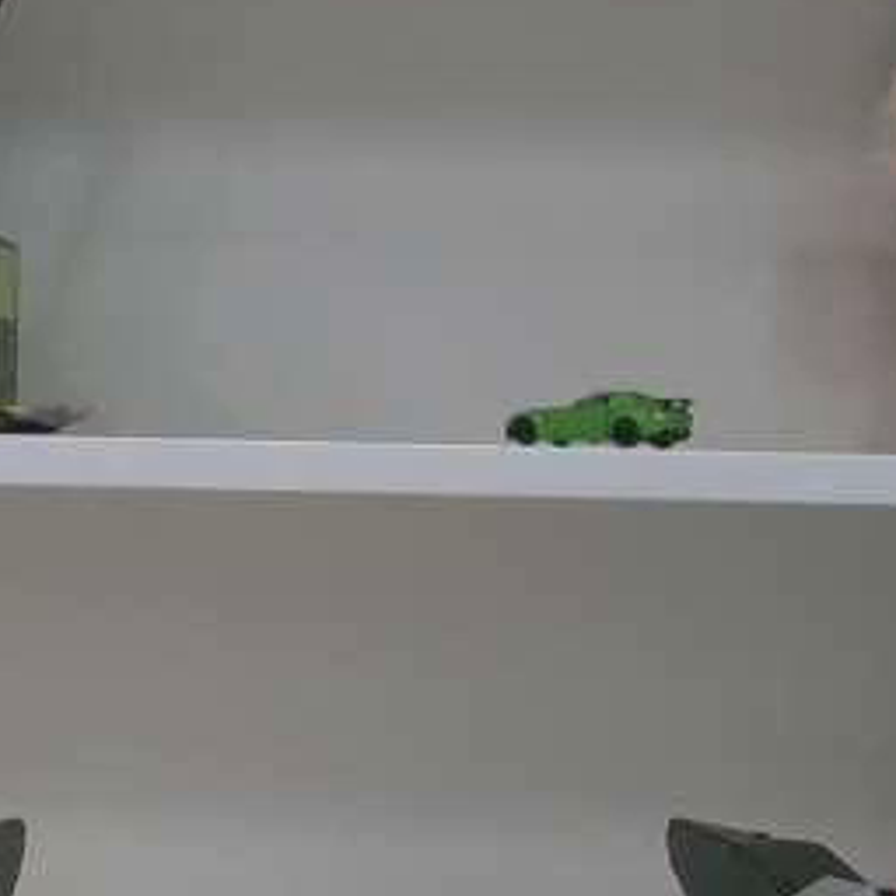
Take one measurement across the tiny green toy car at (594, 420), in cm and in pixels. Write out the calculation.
Actual span ≈ 7.9 cm
Endpoints: (509, 420), (691, 420)
Span in pixels = 691 − 509 = 182 px
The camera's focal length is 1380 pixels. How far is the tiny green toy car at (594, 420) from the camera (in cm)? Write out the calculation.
Depth = focal length × actual span ÷ span in pixels = 1380 × 7.9 ÷ 182 = 59.9 cm
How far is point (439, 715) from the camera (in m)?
0.751
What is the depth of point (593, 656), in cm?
74.8
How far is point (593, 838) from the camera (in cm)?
75.5
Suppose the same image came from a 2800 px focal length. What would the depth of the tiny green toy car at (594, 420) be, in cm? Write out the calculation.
Depth = focal length × actual span ÷ span in pixels = 2800 × 7.9 ÷ 182 = 121.5 cm
